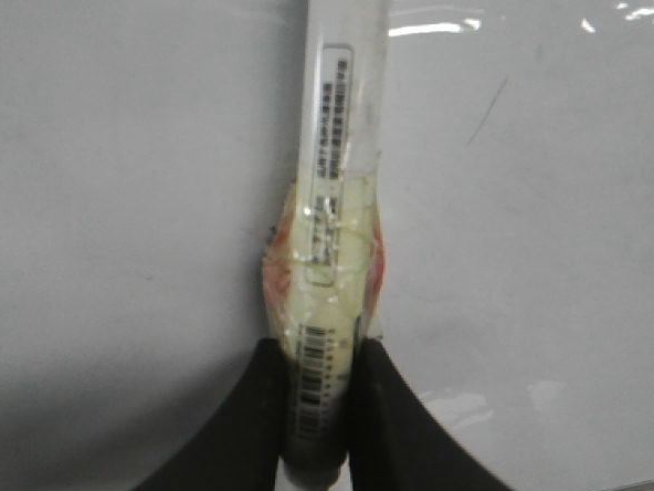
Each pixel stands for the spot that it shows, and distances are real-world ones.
Measured point to point, point (49, 147) and point (626, 76) are 13cm apart.
Measured point to point, point (426, 479) and point (42, 301) are 10cm apart.
Measured point to point, point (610, 426) and point (447, 115) are 11cm apart.
